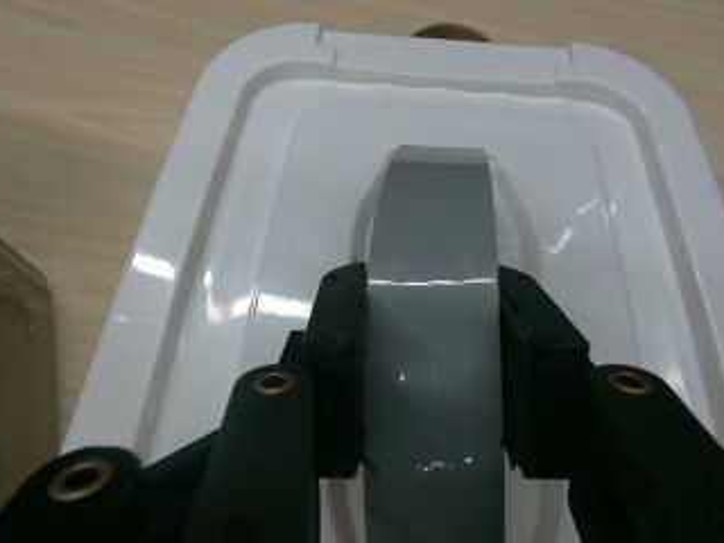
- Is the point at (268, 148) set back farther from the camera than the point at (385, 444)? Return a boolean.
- true
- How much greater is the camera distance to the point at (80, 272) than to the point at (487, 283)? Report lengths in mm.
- 127 mm
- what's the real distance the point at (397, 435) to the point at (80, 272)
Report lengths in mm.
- 184 mm
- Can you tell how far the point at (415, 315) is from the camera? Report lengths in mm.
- 89 mm
